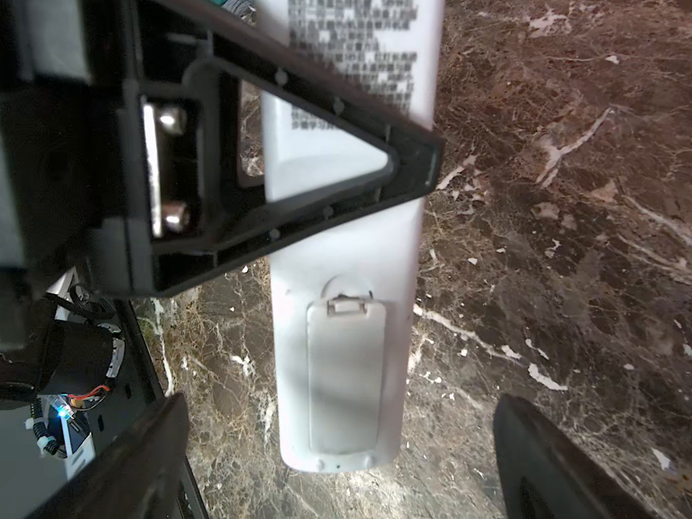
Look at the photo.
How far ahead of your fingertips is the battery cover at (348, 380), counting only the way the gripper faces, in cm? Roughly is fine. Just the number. 2
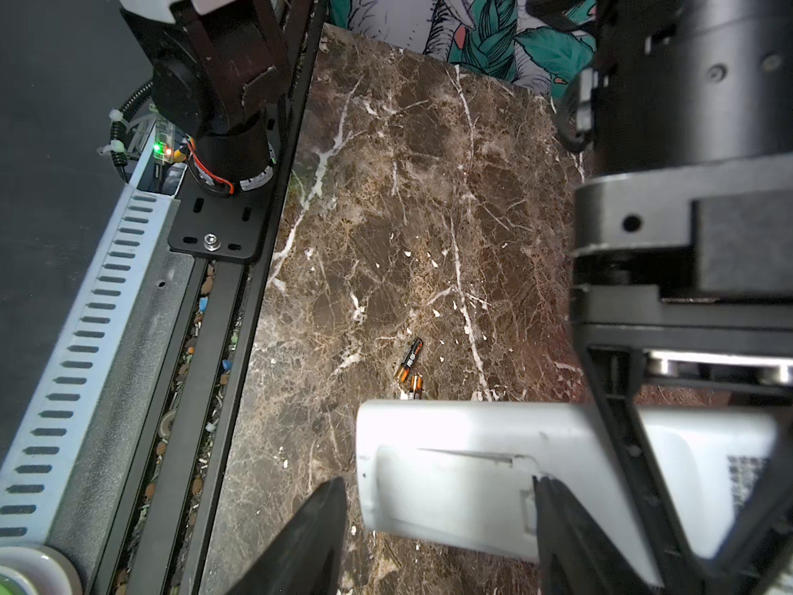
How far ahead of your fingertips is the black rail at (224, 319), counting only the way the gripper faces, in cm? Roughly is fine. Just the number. 19
